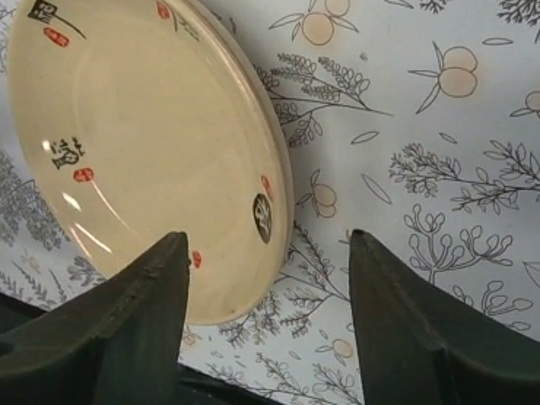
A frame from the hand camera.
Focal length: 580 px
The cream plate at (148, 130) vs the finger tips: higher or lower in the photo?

higher

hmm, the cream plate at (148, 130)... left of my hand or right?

left

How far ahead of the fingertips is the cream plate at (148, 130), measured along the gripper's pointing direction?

8.8 centimeters

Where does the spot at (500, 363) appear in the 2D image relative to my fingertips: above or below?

below

